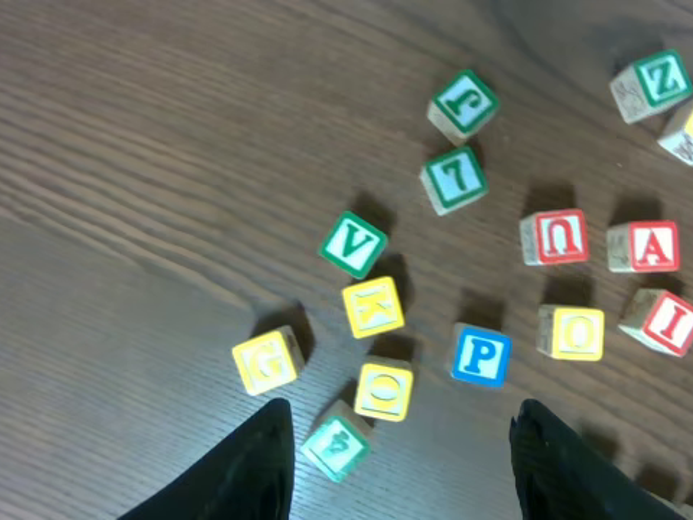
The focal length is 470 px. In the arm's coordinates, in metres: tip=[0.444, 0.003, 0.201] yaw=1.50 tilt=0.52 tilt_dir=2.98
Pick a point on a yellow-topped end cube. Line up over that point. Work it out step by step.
Yellow-topped end cube: at (386, 380)
Spot straight below the gripper: (382, 336)
Offset right in the picture ≈ 0.003 m
Offset up in the picture ≈ -0.025 m
Picture right, in the arm's axes = (cos(yaw), sin(yaw)) = (cos(1.50), sin(1.50)) = (0.071, 0.997)
Picture up, in the arm's axes = (-sin(yaw), cos(yaw)) = (-0.997, 0.071)
Move = offset right · picture right + offset up · picture up = 0.003 · (0.071, 0.997) + (-0.025) · (-0.997, 0.071) = (0.025, 0.001) m
New position = tip + move = (0.444, 0.003) + (0.025, 0.001) = (0.469, 0.004) m
Length of the move = √(0.025² + 0.001²) = 0.025 m
Lined up to begin with (within 0.02 m)? 0.025 ≥ 0.02, so no
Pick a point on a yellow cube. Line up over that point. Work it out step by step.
Yellow cube: at (370, 298)
Spot straight below the gripper: (382, 336)
Offset right in the picture ≈ -0.007 m
Offset up in the picture ≈ 0.023 m
Picture right, in the arm's axes = (cos(yaw), sin(yaw)) = (cos(1.50), sin(1.50)) = (0.071, 0.997)
Picture up, in the arm's axes = (-sin(yaw), cos(yaw)) = (-0.997, 0.071)
Move = offset right · picture right + offset up · picture up = -0.007 · (0.071, 0.997) + 0.023 · (-0.997, 0.071) = (-0.023, -0.005) m
New position = tip + move = (0.444, 0.003) + (-0.023, -0.005) = (0.421, -0.002) m
Length of the move = √((-0.023)² + (-0.005)²) = 0.024 m
Lined up to begin with (within 0.02 m)? 0.024 ≥ 0.02, so no
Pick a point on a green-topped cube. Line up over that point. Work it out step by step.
Green-topped cube: at (465, 103)
Spot straight below the gripper: (382, 336)
Offset right in the picture ≈ 0.048 m
Offset up in the picture ≈ 0.138 m
Picture right, in the arm's axes = (cos(yaw), sin(yaw)) = (cos(1.50), sin(1.50)) = (0.071, 0.997)
Picture up, in the arm's axes = (-sin(yaw), cos(yaw)) = (-0.997, 0.071)
Move = offset right · picture right + offset up · picture up = 0.048 · (0.071, 0.997) + 0.138 · (-0.997, 0.071) = (-0.134, 0.058) m
New position = tip + move = (0.444, 0.003) + (-0.134, 0.058) = (0.310, 0.061) m
Length of the move = √((-0.134)² + 0.058²) = 0.146 m
Lined up to begin with (within 0.02 m)? 0.146 ≥ 0.02, so no
